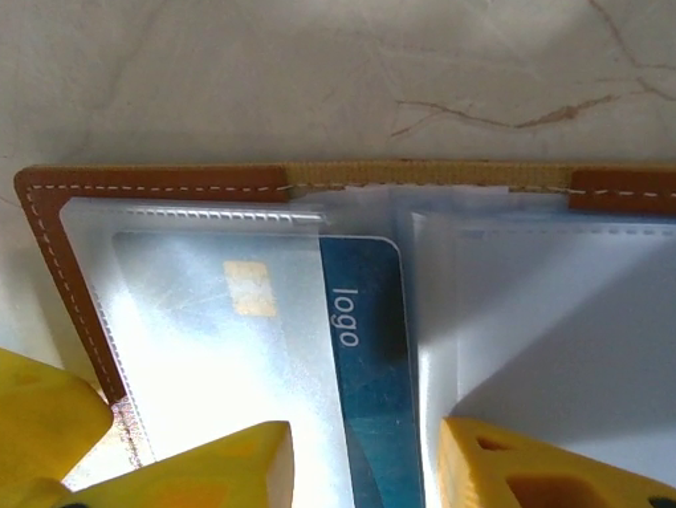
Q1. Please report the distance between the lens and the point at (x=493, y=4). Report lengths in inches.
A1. 2.7 in

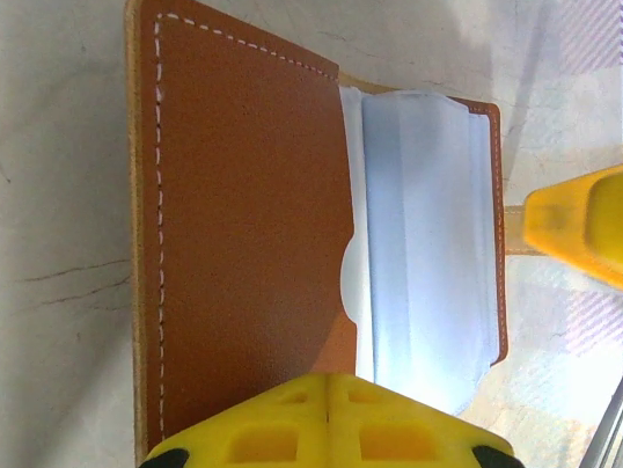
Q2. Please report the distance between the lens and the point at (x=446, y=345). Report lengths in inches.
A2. 5.5 in

